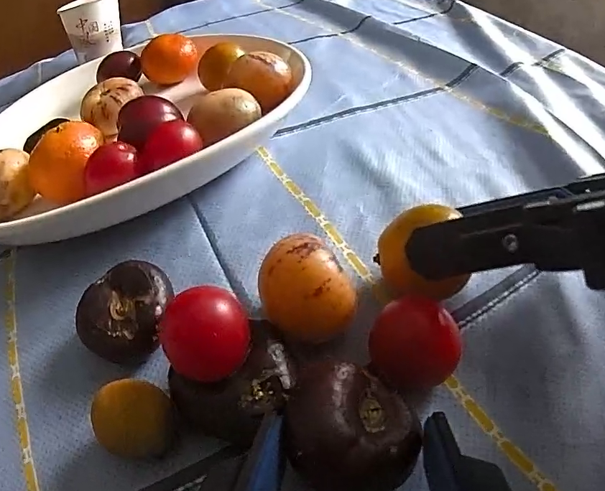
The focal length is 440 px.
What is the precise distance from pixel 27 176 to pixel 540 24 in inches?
64.11

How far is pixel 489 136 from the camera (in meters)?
0.262

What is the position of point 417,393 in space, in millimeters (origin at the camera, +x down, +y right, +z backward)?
(50, 39, -141)

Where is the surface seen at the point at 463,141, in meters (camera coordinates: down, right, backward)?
(-0.068, 0.098, -0.260)

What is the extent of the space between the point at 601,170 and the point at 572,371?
0.153 metres

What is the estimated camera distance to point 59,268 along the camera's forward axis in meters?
0.202

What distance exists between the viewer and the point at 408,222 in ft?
0.509

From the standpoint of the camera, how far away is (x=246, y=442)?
0.122 m

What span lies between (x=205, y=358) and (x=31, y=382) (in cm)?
10.1

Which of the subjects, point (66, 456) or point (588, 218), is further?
point (66, 456)

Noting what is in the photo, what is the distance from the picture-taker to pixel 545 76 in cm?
33.6

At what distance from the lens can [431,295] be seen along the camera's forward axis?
0.154m

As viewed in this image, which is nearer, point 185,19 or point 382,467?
point 382,467

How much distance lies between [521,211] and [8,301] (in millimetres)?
229

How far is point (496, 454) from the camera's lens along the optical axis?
0.393ft

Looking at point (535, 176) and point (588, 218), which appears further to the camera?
point (535, 176)

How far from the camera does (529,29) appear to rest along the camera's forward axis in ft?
4.347

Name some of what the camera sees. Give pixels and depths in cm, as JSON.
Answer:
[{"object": "dark fruit", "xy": [353, 437], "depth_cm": 10.3}]
